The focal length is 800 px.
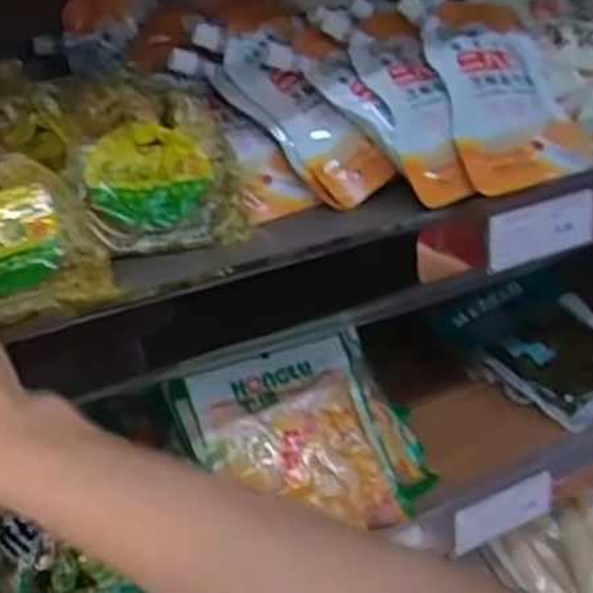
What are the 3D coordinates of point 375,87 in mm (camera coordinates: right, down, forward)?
(61, -162, 610)

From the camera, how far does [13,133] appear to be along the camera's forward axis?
55.3cm

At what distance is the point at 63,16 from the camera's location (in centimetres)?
70.2

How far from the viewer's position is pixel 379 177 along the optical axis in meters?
0.621

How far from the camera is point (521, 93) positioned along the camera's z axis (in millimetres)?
608

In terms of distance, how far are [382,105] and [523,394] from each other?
31.2 cm

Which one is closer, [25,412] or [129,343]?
[25,412]

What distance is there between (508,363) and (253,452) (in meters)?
0.294

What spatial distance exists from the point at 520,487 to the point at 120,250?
14.05 inches

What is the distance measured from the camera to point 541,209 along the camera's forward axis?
0.549 m

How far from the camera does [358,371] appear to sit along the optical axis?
0.662 metres

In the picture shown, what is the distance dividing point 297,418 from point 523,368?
10.14 inches

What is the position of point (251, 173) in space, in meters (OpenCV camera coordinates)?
(-0.034, -0.094, 0.607)

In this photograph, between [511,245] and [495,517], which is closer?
[511,245]

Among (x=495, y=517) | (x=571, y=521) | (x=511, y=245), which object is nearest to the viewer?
(x=511, y=245)

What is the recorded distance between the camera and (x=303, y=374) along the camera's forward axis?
62.8 centimetres

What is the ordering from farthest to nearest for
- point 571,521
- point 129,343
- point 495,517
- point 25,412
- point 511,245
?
point 129,343 → point 571,521 → point 495,517 → point 511,245 → point 25,412

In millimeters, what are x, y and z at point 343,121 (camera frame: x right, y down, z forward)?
(37, -136, 614)

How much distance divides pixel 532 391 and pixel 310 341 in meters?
0.235

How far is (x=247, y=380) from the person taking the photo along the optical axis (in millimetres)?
613

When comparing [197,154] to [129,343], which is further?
[129,343]

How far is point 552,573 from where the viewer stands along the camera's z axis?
793mm

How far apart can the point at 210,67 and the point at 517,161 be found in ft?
0.822
